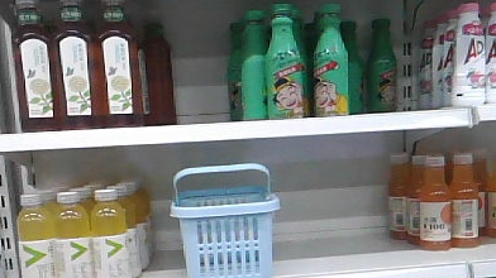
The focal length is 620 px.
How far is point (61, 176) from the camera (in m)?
1.446
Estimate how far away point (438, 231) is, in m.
1.301
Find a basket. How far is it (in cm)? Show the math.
Pixel: (225, 226)
Edges: (180, 229), (272, 221)
Apparent span = sqrt((272 - 180)^2 + (229 - 221)^2) = 92 px
Actual span: about 16.3 cm
Distance = focal length * actual span / apparent span = 620 * 16.3 / 92 = 109.8 cm
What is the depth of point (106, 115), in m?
1.130
